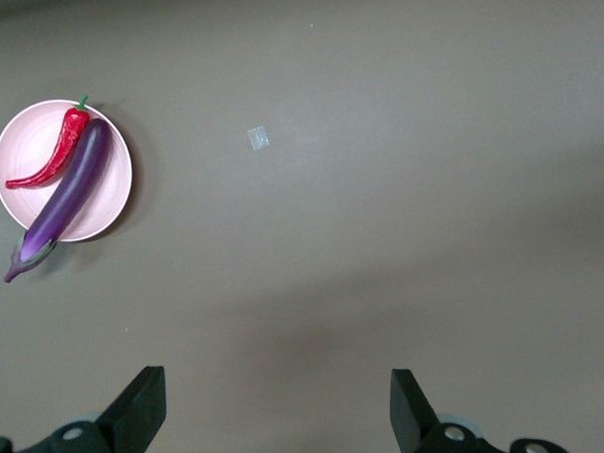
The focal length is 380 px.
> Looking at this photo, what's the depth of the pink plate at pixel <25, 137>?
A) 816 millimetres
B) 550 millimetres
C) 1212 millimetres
B
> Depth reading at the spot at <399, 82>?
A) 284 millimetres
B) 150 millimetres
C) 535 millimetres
C
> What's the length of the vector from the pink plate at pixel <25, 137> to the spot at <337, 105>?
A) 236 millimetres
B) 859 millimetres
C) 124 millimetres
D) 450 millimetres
D
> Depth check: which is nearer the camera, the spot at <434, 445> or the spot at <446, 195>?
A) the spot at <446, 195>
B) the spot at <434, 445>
B
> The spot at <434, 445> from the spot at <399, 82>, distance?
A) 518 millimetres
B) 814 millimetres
A
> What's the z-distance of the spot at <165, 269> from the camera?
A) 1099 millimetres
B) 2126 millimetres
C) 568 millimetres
C
